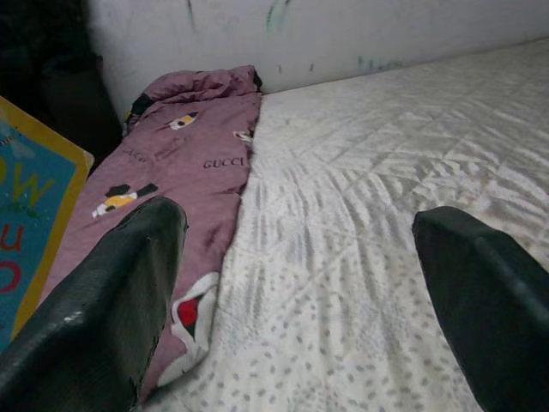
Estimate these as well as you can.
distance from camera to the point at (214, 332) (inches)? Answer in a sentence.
The point at (214, 332) appears at a camera distance of 16.0 inches.
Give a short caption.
Gripper above a bed with bedding
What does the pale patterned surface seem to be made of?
Quilted fabric
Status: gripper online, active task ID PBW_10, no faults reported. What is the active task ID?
The active task ID is PBW_10.
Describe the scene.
Two dark gripper fingers reach over a pale, patterned bedspread. A folded purple cloth with cartoon prints lies on the left, near the edge of a colorful book. Behind them is a pale wall with some marks on it.
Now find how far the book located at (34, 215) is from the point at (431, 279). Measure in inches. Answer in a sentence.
A straight line from the point at (431, 279) to the book located at (34, 215) would be 11.6 inches long.
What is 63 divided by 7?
63 divided by 7 is 9.
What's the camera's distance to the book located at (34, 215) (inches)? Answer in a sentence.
The range from the camera to the book located at (34, 215) is 10.9 inches.
